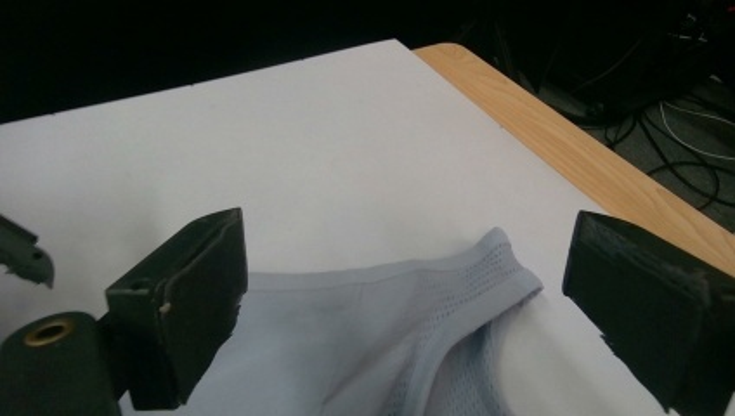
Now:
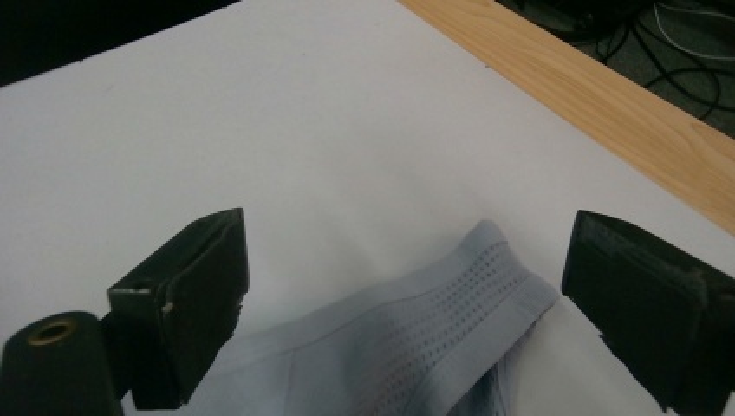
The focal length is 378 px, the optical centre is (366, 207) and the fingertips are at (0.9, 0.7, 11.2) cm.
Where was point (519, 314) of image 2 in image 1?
[513, 291]
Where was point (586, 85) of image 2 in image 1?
[578, 152]
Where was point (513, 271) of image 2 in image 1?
[513, 264]
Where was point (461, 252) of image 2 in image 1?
[478, 248]
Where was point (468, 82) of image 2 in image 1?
[485, 136]
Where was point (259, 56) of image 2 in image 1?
[328, 97]
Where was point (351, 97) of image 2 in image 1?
[393, 135]
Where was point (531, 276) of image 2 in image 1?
[524, 269]
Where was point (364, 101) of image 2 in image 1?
[403, 139]
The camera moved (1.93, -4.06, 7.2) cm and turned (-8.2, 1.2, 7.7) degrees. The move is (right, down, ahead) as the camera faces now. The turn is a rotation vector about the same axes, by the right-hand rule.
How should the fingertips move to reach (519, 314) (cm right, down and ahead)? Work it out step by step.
Same point in image 1: (513, 291)
Lens distortion: small
Without the rotation = (513, 291) rotated by (8.2, -1.2, -7.7) degrees = (508, 216)
Disparity in y = 216 − 314 = -98 px
Pixels from centre = 216 − 207 = 9 px
Depth = (focal length × move down − pixels from centre × move ahead) ÷ disparity = (378 × (-4.06) − 9 × 7.2) ÷ (-98) = (-1534.68 − 64.8) ÷ (-98) = -1599.48 ÷ (-98) = 16.3 cm
Right of the camera = (x − centre x) × depth ÷ focal length = (519 − 366) × 16.3 ÷ 378 = 6.6 cm
Down from the camera = (y − centre y) × depth ÷ focal length = (314 − 207) × 16.3 ÷ 378 = 4.6 cm
From the fingertips = (right, down, depth) − fingertips = (6.6, 4.6, 16.3) − (0.9, 0.7, 11.2) = (5.7, 3.9, 5.1) cm
Between the fingers? no
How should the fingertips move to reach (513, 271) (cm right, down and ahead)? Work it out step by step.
Same point in image 1: (513, 264)
Lens distortion: small
Without the rotation = (513, 264) rotated by (8.2, -1.2, -7.7) degrees = (506, 190)
Disparity in y = 190 − 271 = -81 px
Pixels from centre = 190 − 207 = -17 px
Depth = (focal length × move down − pixels from centre × move ahead) ÷ disparity = (378 × (-4.06) − (-17) × 7.2) ÷ (-81) = (-1534.68 − (-122.4)) ÷ (-81) = -1412.28 ÷ (-81) = 17.4 cm
Right of the camera = (x − centre x) × depth ÷ focal length = (513 − 366) × 17.4 ÷ 378 = 6.8 cm
Down from the camera = (y − centre y) × depth ÷ focal length = (271 − 207) × 17.4 ÷ 378 = 2.9 cm
From the fingertips = (right, down, depth) − fingertips = (6.8, 2.9, 17.4) − (0.9, 0.7, 11.2) = (5.9, 2.2, 6.2) cm
Between the fingers? no
